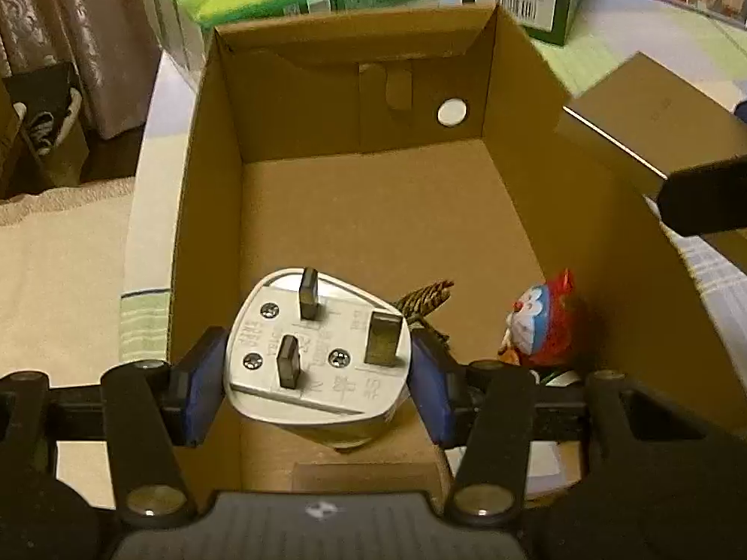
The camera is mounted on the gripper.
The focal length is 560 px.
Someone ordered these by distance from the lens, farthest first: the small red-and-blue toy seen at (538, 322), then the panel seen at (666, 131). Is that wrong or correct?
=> correct
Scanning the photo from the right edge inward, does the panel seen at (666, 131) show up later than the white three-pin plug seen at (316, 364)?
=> no
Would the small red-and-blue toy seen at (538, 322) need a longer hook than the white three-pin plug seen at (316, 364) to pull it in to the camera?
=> yes
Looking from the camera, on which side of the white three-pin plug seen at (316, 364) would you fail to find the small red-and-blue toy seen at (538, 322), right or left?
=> left
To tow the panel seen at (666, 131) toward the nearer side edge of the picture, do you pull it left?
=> no
